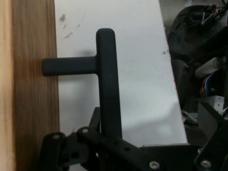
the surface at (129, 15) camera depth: 9.3 in
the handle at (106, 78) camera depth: 6.3 in
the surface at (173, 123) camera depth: 8.8 in
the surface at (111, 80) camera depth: 6.3 in
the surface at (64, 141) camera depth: 4.8 in
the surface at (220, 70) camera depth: 20.8 in
